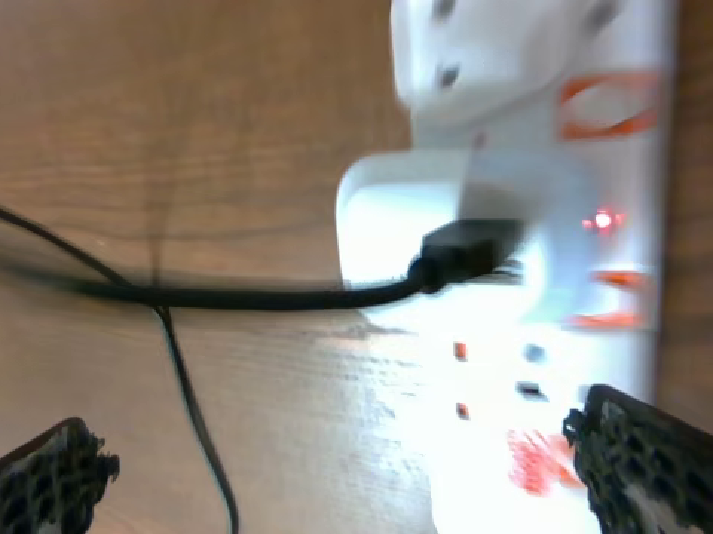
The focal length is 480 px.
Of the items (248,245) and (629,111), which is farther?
(248,245)

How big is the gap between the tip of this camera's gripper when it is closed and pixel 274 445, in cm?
17.2

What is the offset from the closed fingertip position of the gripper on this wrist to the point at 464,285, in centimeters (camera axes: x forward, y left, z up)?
(3.3, -3.5, 3.0)

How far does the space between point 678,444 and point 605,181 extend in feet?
0.271

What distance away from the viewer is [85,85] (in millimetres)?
245

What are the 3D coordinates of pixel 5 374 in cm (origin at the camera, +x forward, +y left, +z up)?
(36.5, 28.3, -8.7)

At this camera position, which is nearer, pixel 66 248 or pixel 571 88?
pixel 571 88

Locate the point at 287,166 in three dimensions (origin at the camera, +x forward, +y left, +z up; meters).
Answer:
(0.206, 0.030, 0.043)

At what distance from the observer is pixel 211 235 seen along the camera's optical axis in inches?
9.20

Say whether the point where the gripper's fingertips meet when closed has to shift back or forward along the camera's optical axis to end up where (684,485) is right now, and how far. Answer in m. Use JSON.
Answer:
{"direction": "back", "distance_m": 0.024}

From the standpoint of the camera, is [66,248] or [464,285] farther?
[66,248]

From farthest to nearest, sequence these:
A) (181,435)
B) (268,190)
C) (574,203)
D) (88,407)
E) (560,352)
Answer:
(88,407), (181,435), (268,190), (560,352), (574,203)

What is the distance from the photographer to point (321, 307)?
0.216 m

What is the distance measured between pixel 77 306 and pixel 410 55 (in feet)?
0.869

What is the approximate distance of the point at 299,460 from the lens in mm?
247

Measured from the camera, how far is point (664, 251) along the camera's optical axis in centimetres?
15.7

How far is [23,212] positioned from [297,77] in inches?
8.90

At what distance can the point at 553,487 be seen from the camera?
0.164 m

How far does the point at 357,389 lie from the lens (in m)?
0.220

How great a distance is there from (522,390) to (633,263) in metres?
0.051

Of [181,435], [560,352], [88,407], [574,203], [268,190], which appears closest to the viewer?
[574,203]

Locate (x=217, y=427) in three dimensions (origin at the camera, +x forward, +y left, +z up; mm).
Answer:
(268, 79, -91)

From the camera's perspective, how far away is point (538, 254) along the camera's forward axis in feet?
0.379

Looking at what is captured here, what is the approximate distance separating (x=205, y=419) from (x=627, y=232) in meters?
0.230

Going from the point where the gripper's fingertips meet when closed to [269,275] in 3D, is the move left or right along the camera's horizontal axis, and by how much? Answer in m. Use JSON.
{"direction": "left", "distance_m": 0.034}

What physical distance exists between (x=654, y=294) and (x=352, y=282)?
0.321 feet

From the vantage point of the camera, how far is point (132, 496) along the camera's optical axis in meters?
0.326
